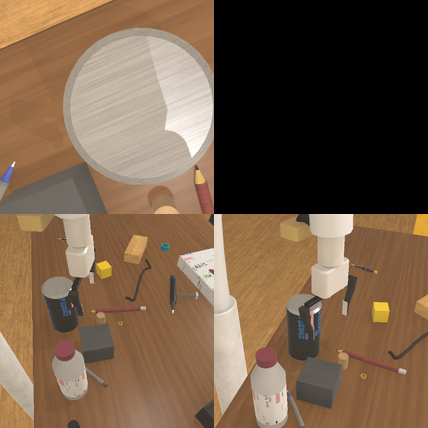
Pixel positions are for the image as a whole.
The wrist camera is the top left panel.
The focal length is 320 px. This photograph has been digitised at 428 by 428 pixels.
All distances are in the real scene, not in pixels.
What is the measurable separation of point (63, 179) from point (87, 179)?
2.7 centimetres

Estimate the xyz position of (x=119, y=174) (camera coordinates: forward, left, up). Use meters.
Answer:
(0.131, -0.005, -0.028)

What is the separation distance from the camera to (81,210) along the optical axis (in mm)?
208

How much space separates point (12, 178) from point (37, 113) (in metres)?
0.057

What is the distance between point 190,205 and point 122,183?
0.057 m

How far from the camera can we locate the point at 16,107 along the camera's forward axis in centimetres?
26.1

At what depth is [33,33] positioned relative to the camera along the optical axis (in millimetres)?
1168

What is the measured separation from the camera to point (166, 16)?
24.4 cm

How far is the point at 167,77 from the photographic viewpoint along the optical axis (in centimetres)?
12.6

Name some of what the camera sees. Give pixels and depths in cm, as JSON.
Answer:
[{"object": "can", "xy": [141, 106], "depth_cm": 12.8}, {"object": "cylinder", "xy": [164, 204], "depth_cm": 22.7}]

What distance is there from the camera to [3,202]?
0.742 feet

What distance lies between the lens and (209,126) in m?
0.126

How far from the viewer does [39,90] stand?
258 mm

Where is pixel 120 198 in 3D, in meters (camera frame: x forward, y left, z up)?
(0.255, -0.011, -0.074)
